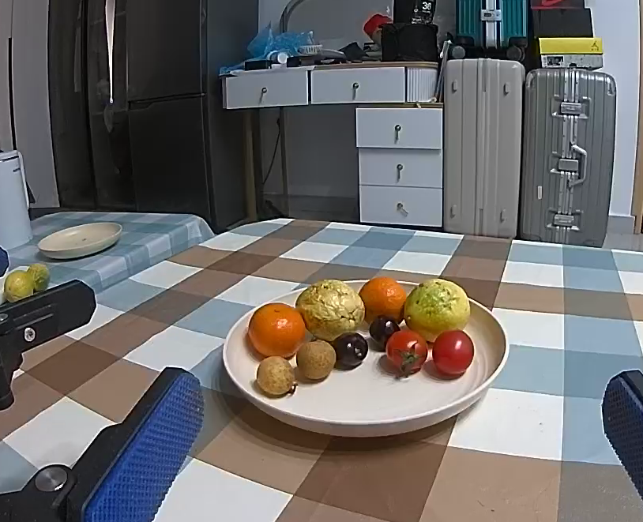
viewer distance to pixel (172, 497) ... 0.23 metres
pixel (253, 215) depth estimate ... 2.44 metres
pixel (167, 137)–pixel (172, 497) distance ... 2.24 metres
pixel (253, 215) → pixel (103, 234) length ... 1.46 metres
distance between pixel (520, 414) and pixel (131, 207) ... 2.63 metres
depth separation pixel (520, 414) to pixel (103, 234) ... 0.72 metres
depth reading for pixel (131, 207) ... 2.58 metres
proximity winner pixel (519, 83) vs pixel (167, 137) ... pixel (519, 83)
